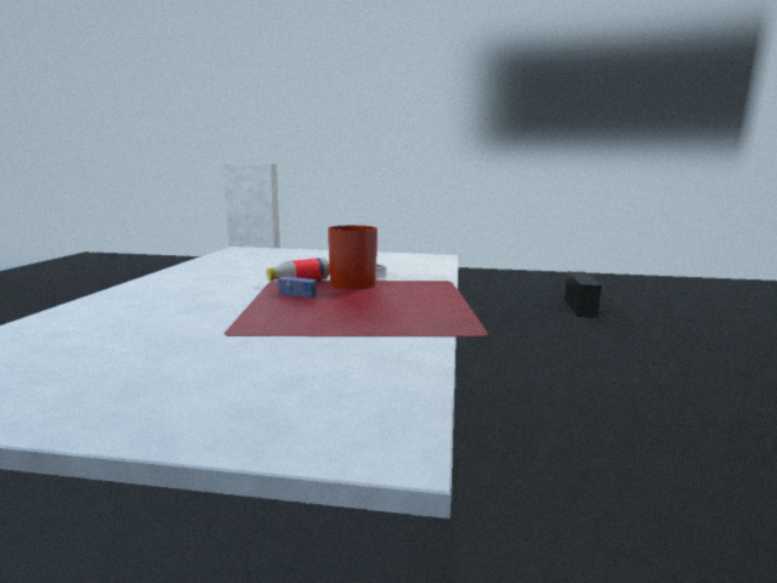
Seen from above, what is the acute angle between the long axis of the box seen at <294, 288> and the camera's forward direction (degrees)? 68°
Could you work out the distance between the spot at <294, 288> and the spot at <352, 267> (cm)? 14.1cm
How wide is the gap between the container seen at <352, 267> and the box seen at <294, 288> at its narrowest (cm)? 7.8cm
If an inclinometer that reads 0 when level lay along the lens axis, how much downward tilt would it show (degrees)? 14°
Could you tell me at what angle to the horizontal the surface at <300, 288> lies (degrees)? 89°
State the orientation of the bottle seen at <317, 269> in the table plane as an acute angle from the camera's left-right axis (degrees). 33°
